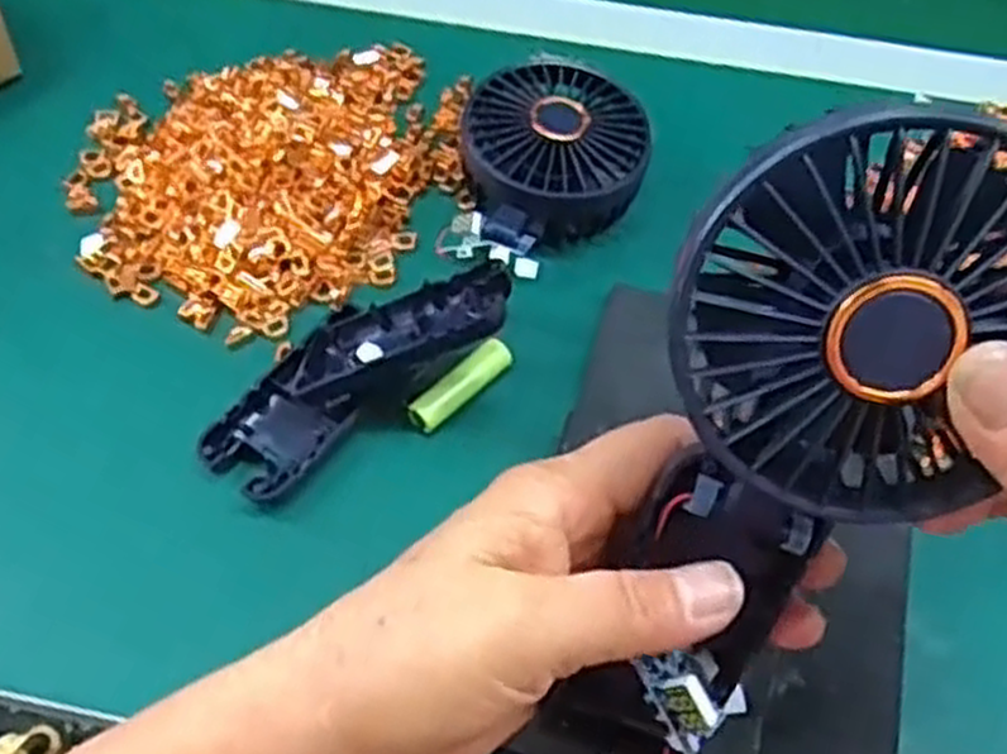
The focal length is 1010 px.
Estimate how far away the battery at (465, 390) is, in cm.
43.0
